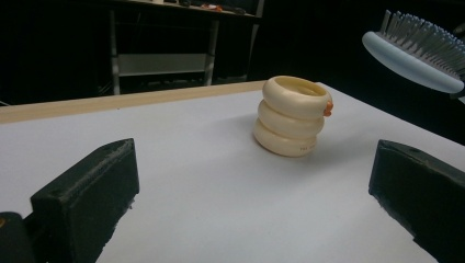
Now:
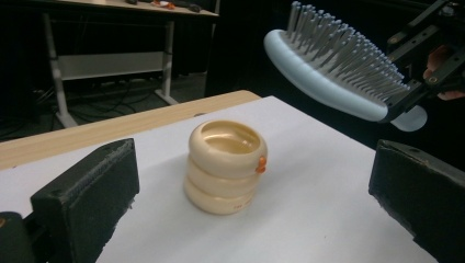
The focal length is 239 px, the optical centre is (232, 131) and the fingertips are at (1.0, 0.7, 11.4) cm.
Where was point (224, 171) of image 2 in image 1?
[295, 111]
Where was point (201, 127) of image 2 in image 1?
[273, 78]
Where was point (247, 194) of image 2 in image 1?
[311, 139]
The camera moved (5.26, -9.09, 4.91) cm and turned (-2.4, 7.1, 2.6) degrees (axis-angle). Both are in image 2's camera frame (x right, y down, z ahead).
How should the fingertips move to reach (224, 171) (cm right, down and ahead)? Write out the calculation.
Match in image 1: (295, 111)
Lens distortion: small
With the camera's turn undone = (295, 111) rotated by (2.4, -7.1, -2.6) degrees = (263, 99)
Shift in y = 99 - 171 = -72 px
Pixels from centre = 99 - 131 = -32 px
Depth = (focal length × move down - pixels from centre × move ahead) / shift = (239 × (-9.09) - (-32) × 4.91) / (-72) = (-2172.51 - (-157.12)) / (-72) = -2015.39 / (-72) = 28.0 cm
Right of the camera = (x - centre x) × depth / focal length = (224 - 232) × 28.0 / 239 = -0.9 cm
Down from the camera = (y - centre y) × depth / focal length = (171 - 131) × 28.0 / 239 = 4.7 cm
From the fingertips = (right, down, depth) - fingertips = (-0.9, 4.7, 28.0) - (1.0, 0.7, 11.4) = (-1.9, 4.0, 16.6) cm
Between the fingers? no
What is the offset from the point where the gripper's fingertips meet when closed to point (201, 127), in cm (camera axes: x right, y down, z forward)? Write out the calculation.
Match in image 1: (273, 78)
Lens distortion: small
With the camera's turn undone = (273, 78) rotated by (2.4, -7.1, -2.6) degrees = (241, 67)
Shift in y = 67 - 127 = -60 px
Pixels from centre = 67 - 131 = -64 px
Depth = (focal length × move down - pixels from centre × move ahead) / shift = (239 × (-9.09) - (-64) × 4.91) / (-60) = (-2172.51 - (-314.24)) / (-60) = -1858.27 / (-60) = 31.0 cm
Right of the camera = (x - centre x) × depth / focal length = (201 - 232) × 31.0 / 239 = -4.0 cm
Down from the camera = (y - centre y) × depth / focal length = (127 - 131) × 31.0 / 239 = -0.5 cm
From the fingertips = (right, down, depth) - fingertips = (-4.0, -0.5, 31.0) - (1.0, 0.7, 11.4) = (-5.0, -1.2, 19.6) cm
Between the fingers? no
